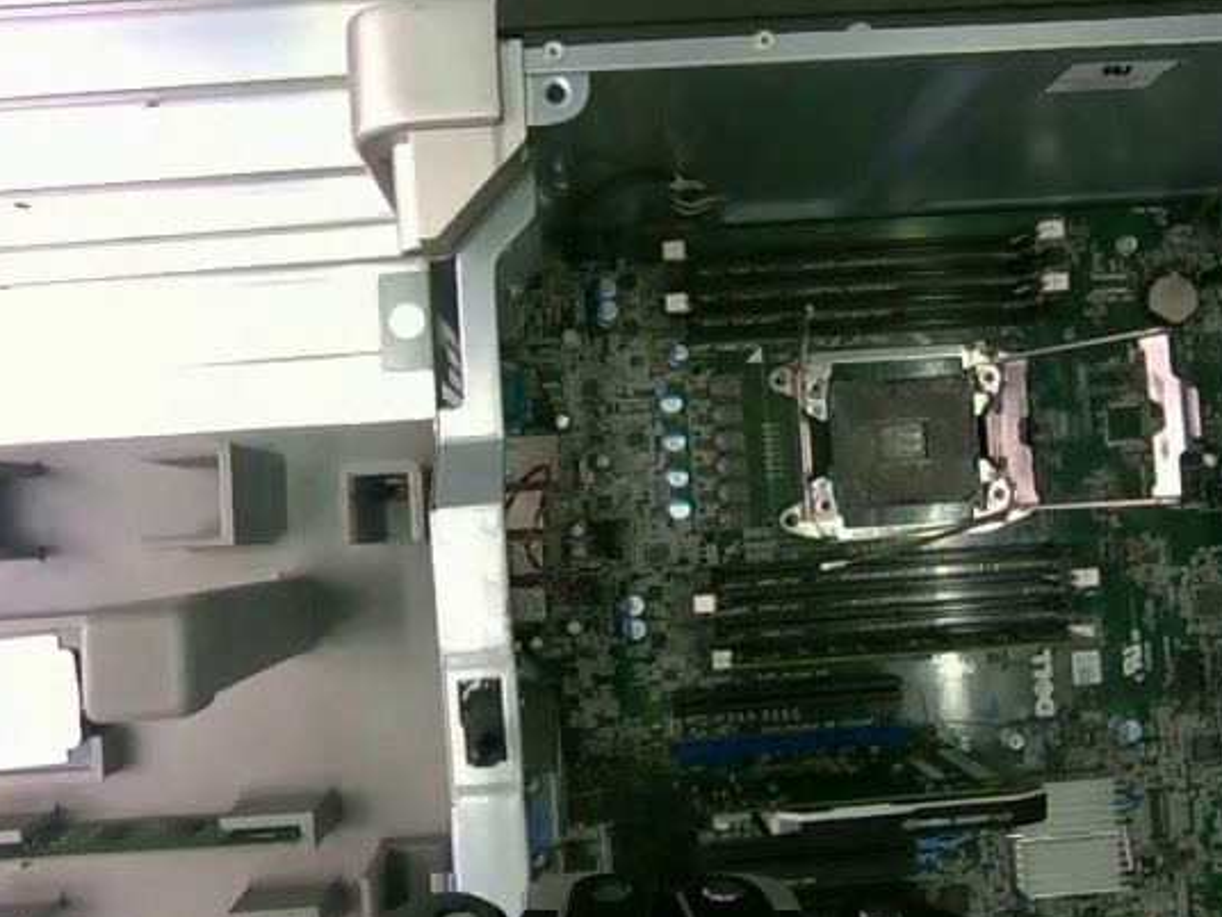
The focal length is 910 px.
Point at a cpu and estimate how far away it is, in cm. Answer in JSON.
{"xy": [23, 696], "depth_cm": 34.7}
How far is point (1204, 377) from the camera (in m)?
0.365
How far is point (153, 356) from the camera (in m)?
0.374
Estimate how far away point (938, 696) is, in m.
0.357
